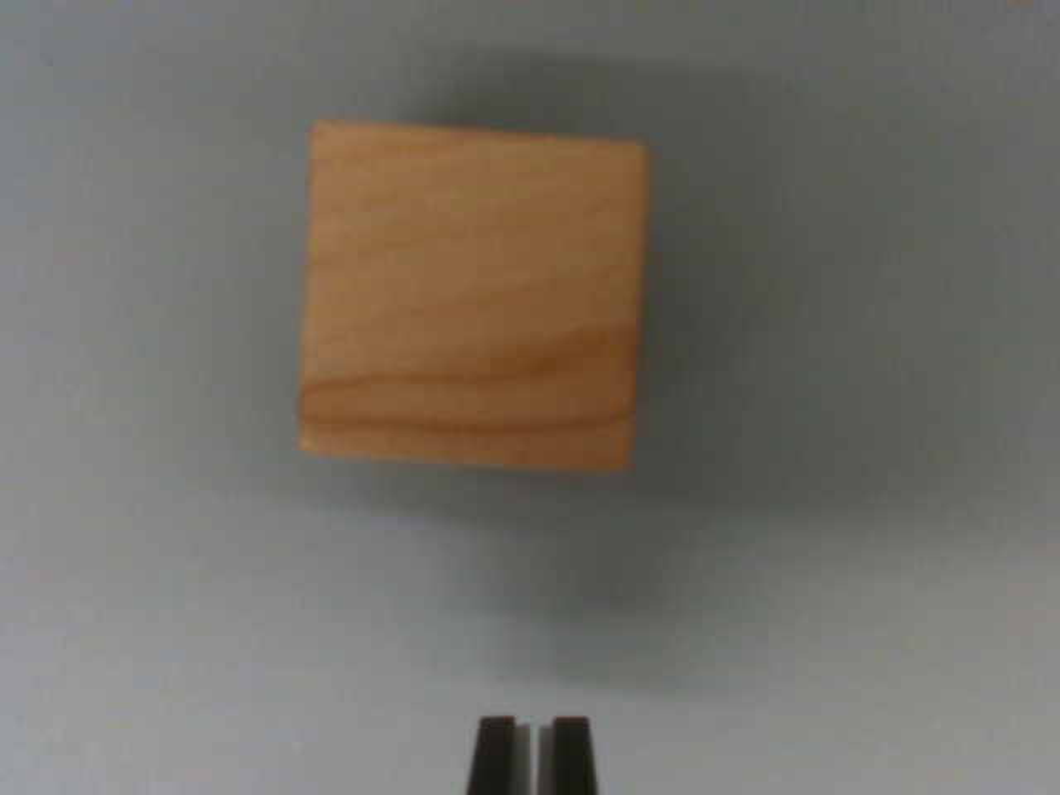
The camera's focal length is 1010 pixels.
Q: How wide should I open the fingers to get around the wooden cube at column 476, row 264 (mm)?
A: About 44 mm across.
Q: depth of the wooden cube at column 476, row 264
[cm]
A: It's 13.3 cm away.
